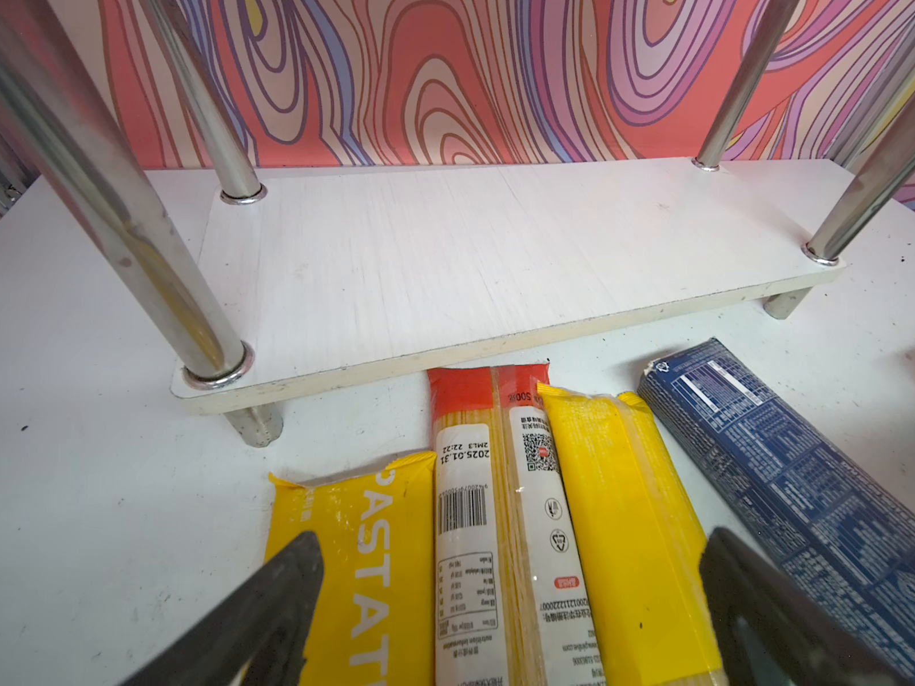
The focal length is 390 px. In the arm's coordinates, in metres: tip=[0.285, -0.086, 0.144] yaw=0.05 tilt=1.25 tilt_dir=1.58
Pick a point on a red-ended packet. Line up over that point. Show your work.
Red-ended packet: at (473, 475)
Where the gripper would land: (474, 639)
Gap right in the image ≈ -0.003 m
Gap up in the image ≈ 0.070 m
Image right, in the arm's axes = (cos(yaw), sin(yaw)) = (cos(0.05), sin(0.05)) = (0.999, 0.050)
Image up, in the arm's axes = (-sin(yaw), cos(yaw)) = (-0.050, 0.999)
Move = gap right × image right + gap up × image up = -0.003 × (0.999, 0.050) + 0.070 × (-0.050, 0.999) = (-0.006, 0.070) m
New position = tip + move = (0.285, -0.086) + (-0.006, 0.070) = (0.279, -0.016) m
Distance to move = √((-0.006)² + 0.070²) = 0.070 m
Lined up before moving (within 0.02 m)? 0.070 ≥ 0.02, so no
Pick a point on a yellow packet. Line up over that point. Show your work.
Yellow packet: at (360, 535)
Where the gripper would land: (474, 639)
Gap right in the image ≈ -0.057 m
Gap up in the image ≈ 0.038 m
Image right, in the arm's axes = (cos(yaw), sin(yaw)) = (cos(0.05), sin(0.05)) = (0.999, 0.050)
Image up, in the arm's axes = (-sin(yaw), cos(yaw)) = (-0.050, 0.999)
Move = gap right × image right + gap up × image up = -0.057 × (0.999, 0.050) + 0.038 × (-0.050, 0.999) = (-0.059, 0.035) m
New position = tip + move = (0.285, -0.086) + (-0.059, 0.035) = (0.226, -0.051) m
Distance to move = √((-0.059)² + 0.035²) = 0.069 m
Lined up before moving (within 0.02 m)? 0.069 ≥ 0.02, so no
